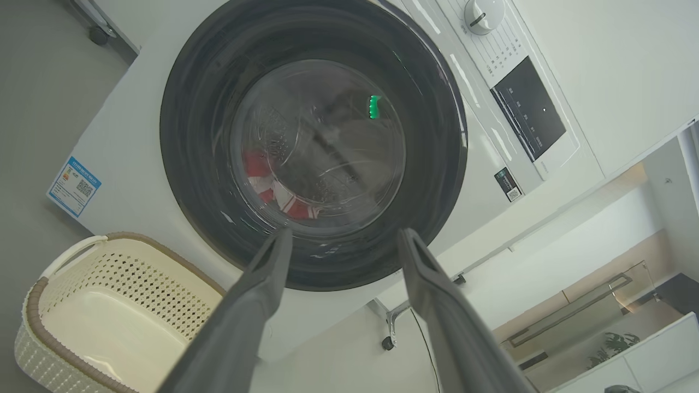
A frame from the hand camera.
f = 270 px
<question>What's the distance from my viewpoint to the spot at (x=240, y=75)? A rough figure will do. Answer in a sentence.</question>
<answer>The camera is 39 centimetres from the spot at (x=240, y=75).</answer>
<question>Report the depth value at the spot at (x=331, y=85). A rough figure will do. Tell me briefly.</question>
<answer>Close to 43 centimetres.</answer>
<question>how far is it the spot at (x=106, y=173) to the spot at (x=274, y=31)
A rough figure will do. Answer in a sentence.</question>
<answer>That's roughly 37 centimetres.</answer>
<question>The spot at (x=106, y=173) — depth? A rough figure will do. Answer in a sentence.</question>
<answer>It's 44 centimetres away.</answer>
